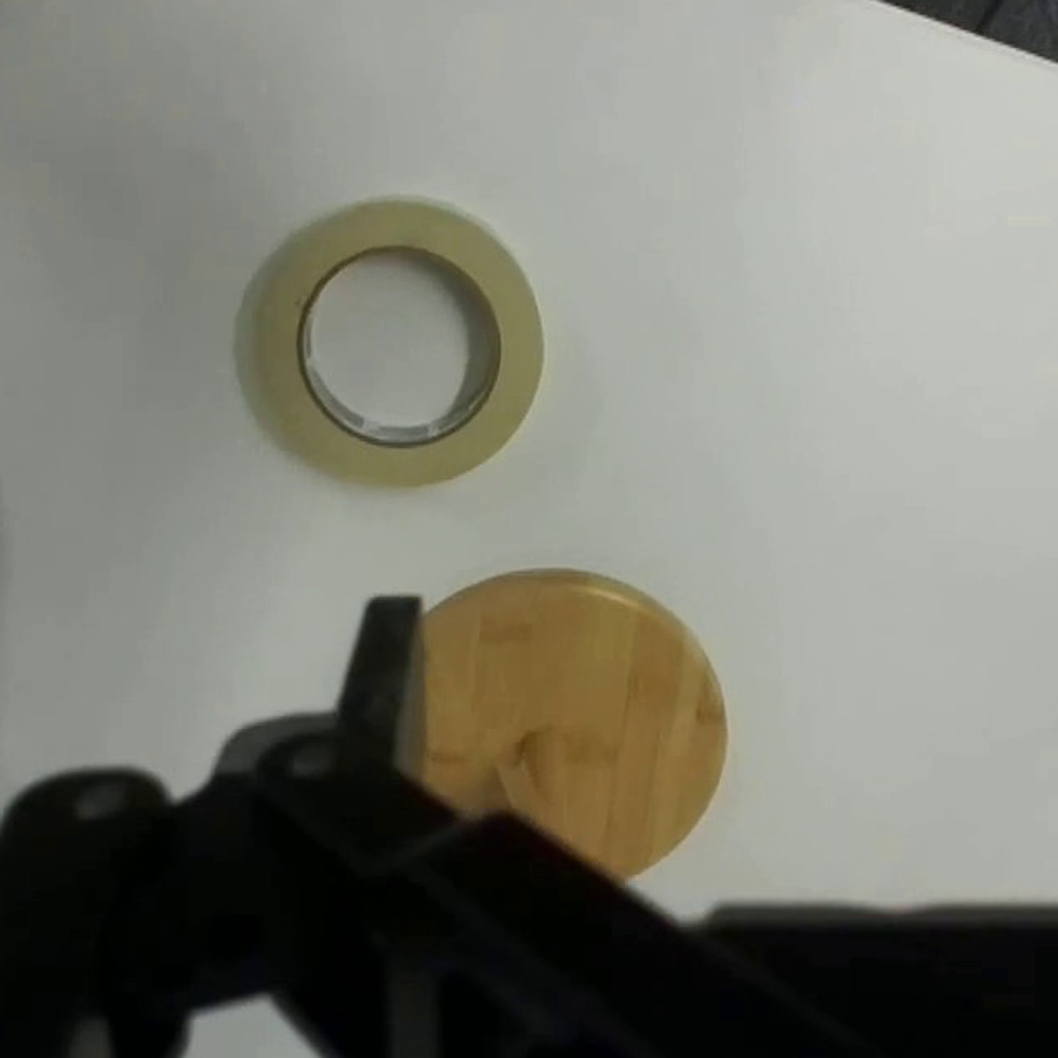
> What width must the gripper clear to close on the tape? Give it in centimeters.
11.9
